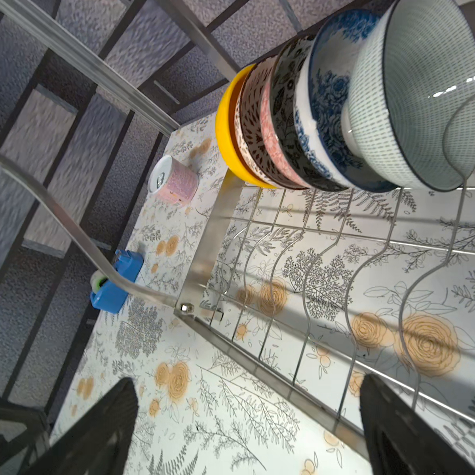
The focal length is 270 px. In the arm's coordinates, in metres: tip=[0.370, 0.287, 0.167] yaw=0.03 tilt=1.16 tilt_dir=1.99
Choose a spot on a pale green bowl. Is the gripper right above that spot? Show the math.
Pale green bowl: pixel (417, 95)
Going straight down, the gripper lands at: (385, 405)
Offset right in the image ≈ 0.087 m
Offset up in the image ≈ 0.175 m
Image right, in the arm's axes = (cos(yaw), sin(yaw)) = (cos(0.03), sin(0.03)) = (1.000, 0.030)
Image up, in the arm's axes = (-sin(yaw), cos(yaw)) = (-0.030, 1.000)
Move = offset right * image right + offset up * image up = 0.087 * (1.000, 0.030) + 0.175 * (-0.030, 1.000) = (0.082, 0.178) m
Target = tip + move = (0.370, 0.287) + (0.082, 0.178) = (0.452, 0.465) m
Distance to move = sqrt(0.082^2 + 0.178^2) = 0.196 m
Lined up (within 0.02 m)? 0.196 >= 0.02, so no
